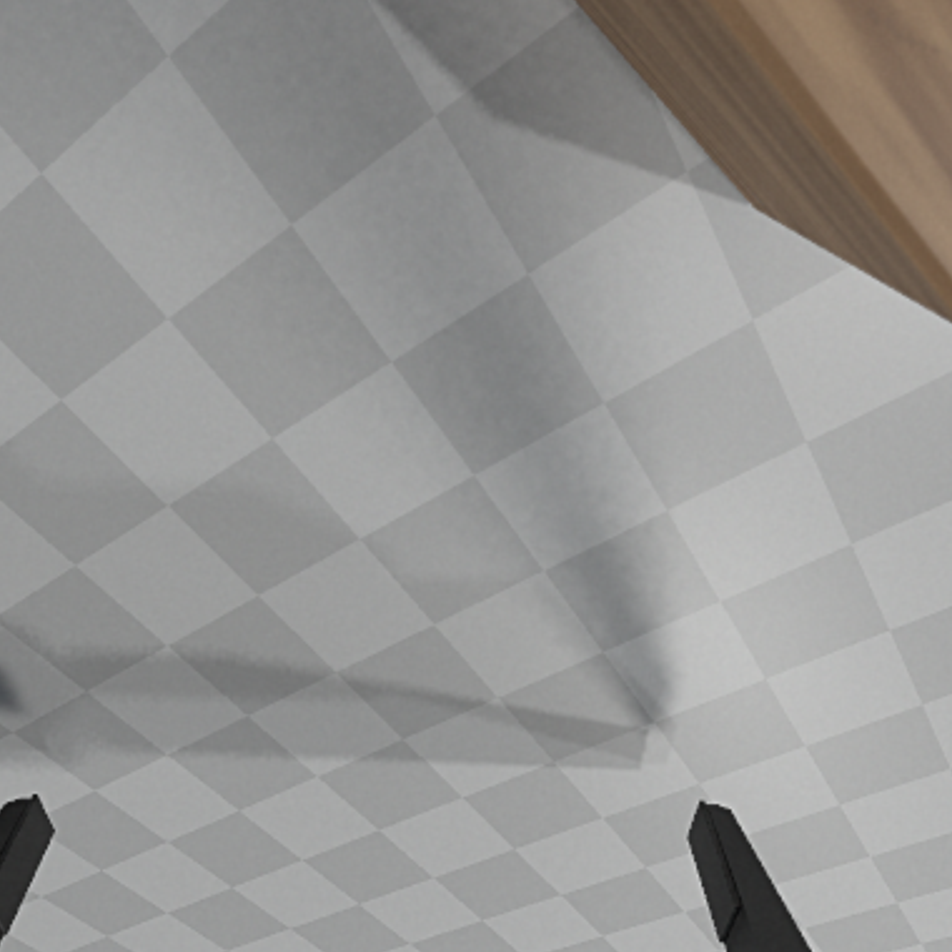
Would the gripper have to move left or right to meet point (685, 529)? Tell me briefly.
right
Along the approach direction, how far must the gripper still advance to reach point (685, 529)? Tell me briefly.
Still 13 mm.
